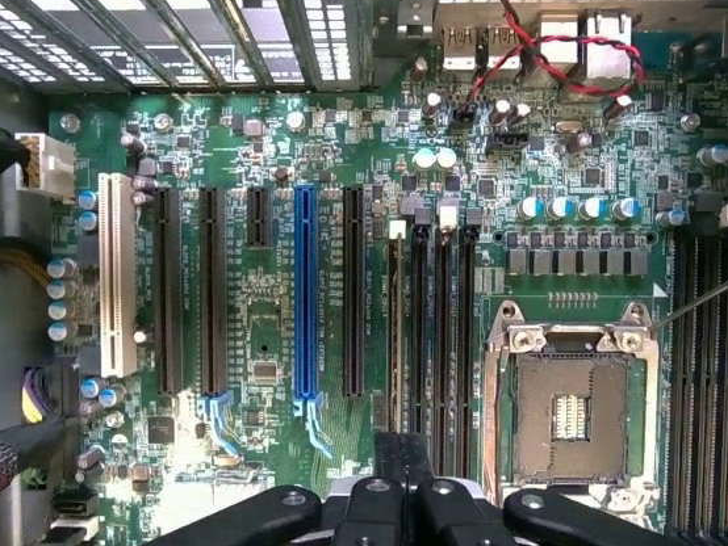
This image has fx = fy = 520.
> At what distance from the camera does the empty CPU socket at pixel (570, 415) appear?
22.6 cm
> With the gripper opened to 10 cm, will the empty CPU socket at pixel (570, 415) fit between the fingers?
yes
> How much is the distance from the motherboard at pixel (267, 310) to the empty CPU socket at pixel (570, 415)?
14.1 cm
